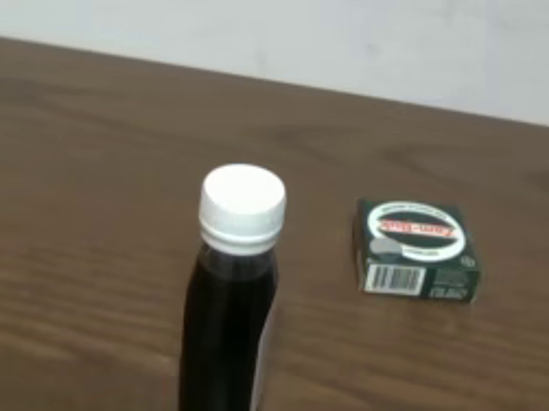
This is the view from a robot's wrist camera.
How far does the small dark green box lie from the point of view of this shot?
about 38.1 cm
Could you tell me the width of the small dark green box?
about 6.6 cm
How far away from the viewer does the small black bottle sit?
about 25.8 cm
